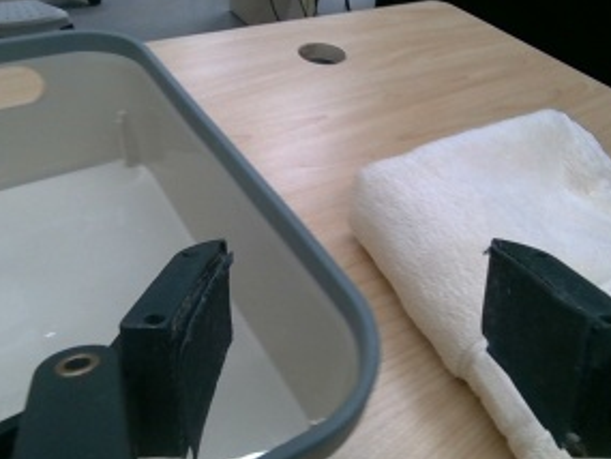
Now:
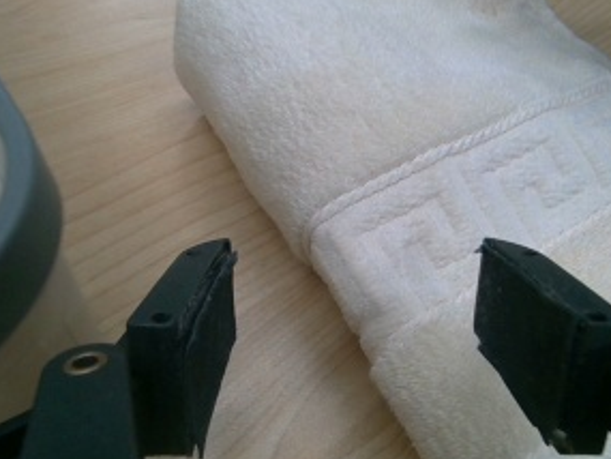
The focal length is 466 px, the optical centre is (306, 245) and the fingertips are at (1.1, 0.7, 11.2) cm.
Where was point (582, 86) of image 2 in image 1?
out of view
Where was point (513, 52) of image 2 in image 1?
[605, 226]
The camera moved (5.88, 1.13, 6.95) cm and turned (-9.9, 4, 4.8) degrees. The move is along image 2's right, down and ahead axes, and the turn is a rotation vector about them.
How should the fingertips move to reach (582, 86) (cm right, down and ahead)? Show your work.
In image 1: out of view, so can't triangulate
Depth by eye ≈ 17.8 cm
Right of the camera = (x − centre x) × depth ÷ focal length = (582 − 306) × 17.8 ÷ 466 = 10.5 cm
Down from the camera = (y − centre y) × depth ÷ focal length = (86 − 245) × 17.8 ÷ 466 = -6.1 cm
Offset = (right, down, depth) − fingertips = (10.5, -6.1, 17.8) − (1.1, 0.7, 11.2) = (9.4, -6.8, 6.6) cm
Is that point where the fingertips would close? no
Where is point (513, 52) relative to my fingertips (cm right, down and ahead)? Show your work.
In image 1: (605, 226)
Lens distortion: small
Without the rotation = (605, 226) rotated by (9.9, -4, -4.8) degrees = (562, 123)
Disparity in y = 123 − 52 = 71 px
Pixels from centre = 123 − 245 = -122 px
Depth = (focal length × move down − pixels from centre × move ahead) ÷ disparity = (466 × 1.13 − (-122) × 6.95) ÷ 71 = (526.58 − (-847.9)) ÷ 71 = 1374.48 ÷ 71 = 19.4 cm
Right of the camera = (x − centre x) × depth ÷ focal length = (513 − 306) × 19.4 ÷ 466 = 8.6 cm
Down from the camera = (y − centre y) × depth ÷ focal length = (52 − 245) × 19.4 ÷ 466 = -8.0 cm
Offset = (right, down, depth) − fingertips = (8.6, -8.0, 19.4) − (1.1, 0.7, 11.2) = (7.5, -8.7, 8.2) cm
Is that point where the fingertips would close? no
